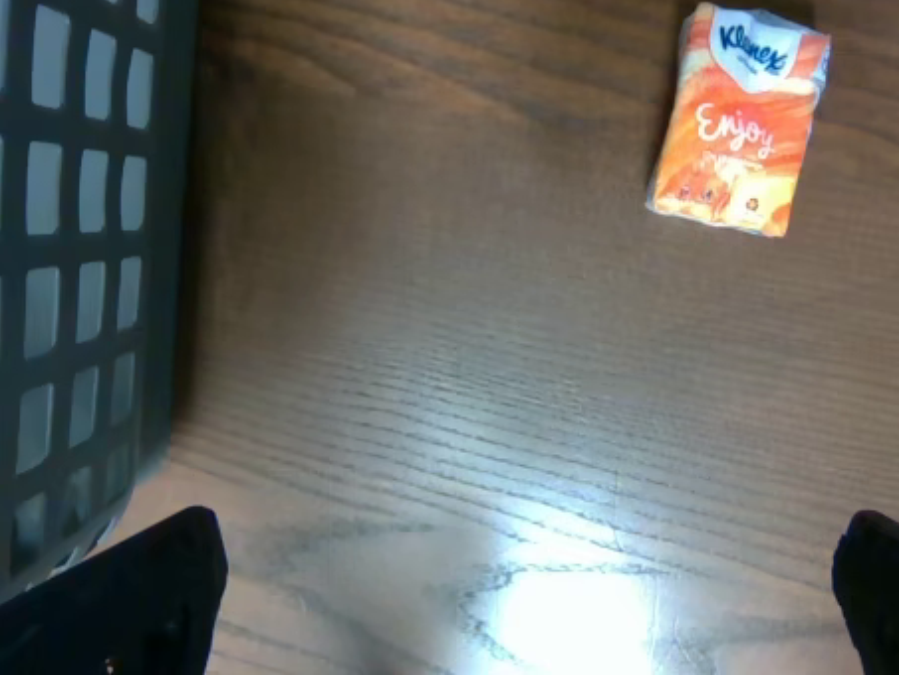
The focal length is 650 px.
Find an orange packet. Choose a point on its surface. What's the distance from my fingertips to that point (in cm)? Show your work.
Where the fingertips would meet: pixel (519, 546), depth ≈ 9.5 cm
Orange packet: pixel (751, 56), depth ≈ 22.7 cm
Forward = object depth - fingertip depth = 22.7 - 9.5 = 13.2 cm
Right of the fingertips ≈ 8.1 cm
Down from the fingertips ≈ -12.6 cm
Straight-line distance = sqrt(forward^2 + right^2 + down^2) = sqrt(13.2^2 + 8.1^2 + (-12.6)^2) = 20.0 cm
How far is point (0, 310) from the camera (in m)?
0.172
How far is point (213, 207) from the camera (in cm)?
28.0
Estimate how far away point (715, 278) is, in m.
0.267
